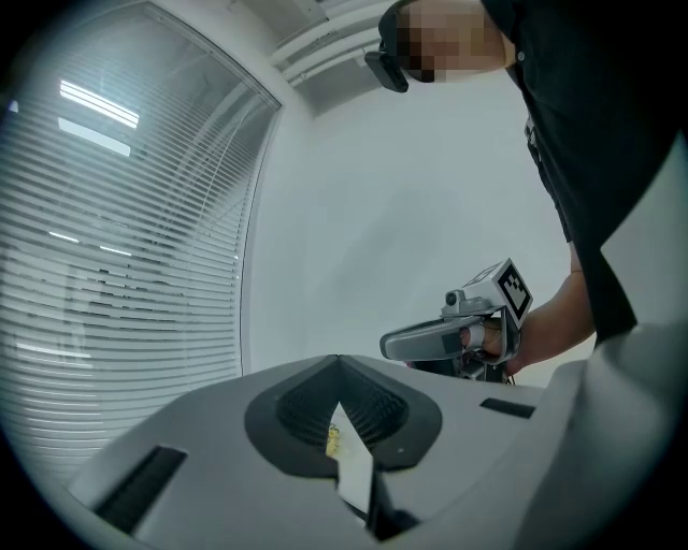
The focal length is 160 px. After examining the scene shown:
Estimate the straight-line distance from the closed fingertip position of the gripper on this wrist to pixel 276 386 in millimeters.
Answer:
62

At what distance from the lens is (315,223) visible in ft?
2.238

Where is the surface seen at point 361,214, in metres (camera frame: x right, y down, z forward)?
(0.072, -0.230, 0.592)

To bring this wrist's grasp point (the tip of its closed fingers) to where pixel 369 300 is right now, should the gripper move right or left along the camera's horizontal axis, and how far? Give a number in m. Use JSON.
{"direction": "right", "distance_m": 0.083}

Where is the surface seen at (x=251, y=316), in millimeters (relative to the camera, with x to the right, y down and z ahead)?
(-304, 139, 488)

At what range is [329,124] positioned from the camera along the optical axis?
754 mm

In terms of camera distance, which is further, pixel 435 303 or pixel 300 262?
pixel 300 262

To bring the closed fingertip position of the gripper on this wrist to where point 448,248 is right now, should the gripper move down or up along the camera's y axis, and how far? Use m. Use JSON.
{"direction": "up", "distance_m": 0.133}

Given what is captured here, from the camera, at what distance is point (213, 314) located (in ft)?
1.289

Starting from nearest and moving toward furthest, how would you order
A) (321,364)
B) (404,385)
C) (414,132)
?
(404,385)
(321,364)
(414,132)

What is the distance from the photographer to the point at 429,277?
46.5 cm

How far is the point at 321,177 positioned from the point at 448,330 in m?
0.796

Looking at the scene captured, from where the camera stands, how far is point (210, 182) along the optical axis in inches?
15.96

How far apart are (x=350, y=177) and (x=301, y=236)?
1.110 feet

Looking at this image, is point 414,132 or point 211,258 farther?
point 414,132

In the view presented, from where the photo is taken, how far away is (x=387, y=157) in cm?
56.6

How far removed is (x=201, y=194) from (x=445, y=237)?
2.542 ft

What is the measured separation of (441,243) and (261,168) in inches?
30.55

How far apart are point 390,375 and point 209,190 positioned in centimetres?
65.3

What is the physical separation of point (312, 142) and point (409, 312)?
1017mm

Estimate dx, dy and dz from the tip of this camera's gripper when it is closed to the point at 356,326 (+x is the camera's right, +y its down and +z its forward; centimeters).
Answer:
(4.0, 12.8, 44.2)

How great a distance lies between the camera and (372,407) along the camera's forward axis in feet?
0.221

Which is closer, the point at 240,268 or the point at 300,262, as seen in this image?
the point at 240,268

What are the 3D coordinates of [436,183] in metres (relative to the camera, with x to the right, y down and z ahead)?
(0.326, -0.317, 0.471)

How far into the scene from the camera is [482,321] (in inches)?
5.36

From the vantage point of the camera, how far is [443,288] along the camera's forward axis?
0.440 m

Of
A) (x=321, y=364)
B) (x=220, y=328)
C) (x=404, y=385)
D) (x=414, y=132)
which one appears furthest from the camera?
(x=414, y=132)
